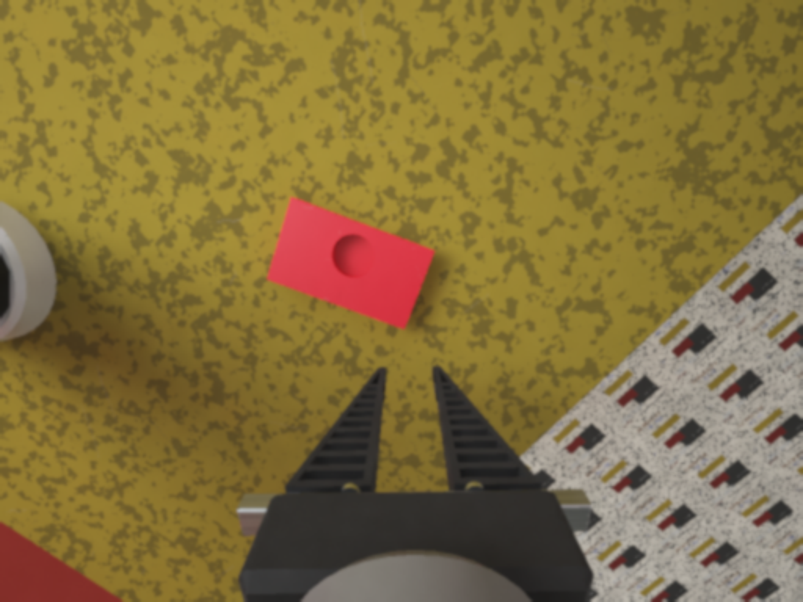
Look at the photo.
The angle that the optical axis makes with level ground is 78 degrees.
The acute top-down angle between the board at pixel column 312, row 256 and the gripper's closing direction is 22 degrees.
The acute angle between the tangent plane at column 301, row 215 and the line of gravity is 90 degrees.
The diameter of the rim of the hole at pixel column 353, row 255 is 1.0 in.
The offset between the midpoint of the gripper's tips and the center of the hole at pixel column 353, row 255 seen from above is 2.5 in.
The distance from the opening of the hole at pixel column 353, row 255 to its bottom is 0.3 in.
